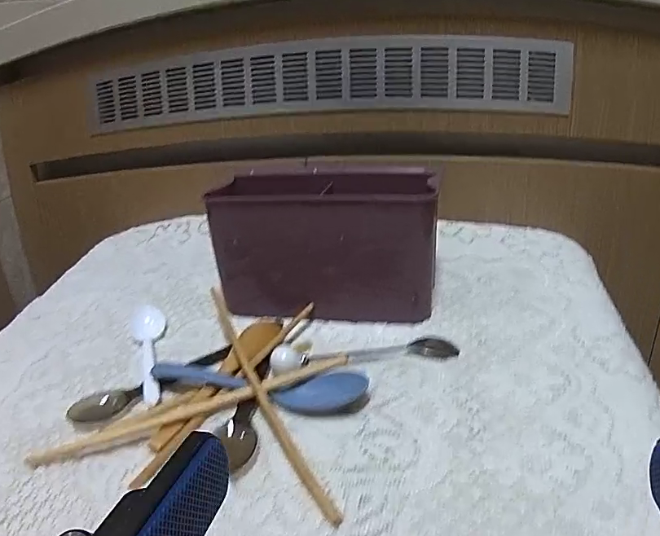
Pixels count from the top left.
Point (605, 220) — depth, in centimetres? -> 51.3 centimetres
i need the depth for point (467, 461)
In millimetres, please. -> 260 millimetres
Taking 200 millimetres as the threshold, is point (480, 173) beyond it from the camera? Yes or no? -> Yes
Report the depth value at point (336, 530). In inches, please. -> 9.0 inches
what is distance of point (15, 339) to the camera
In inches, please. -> 17.1 inches
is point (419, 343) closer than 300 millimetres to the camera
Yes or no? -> No
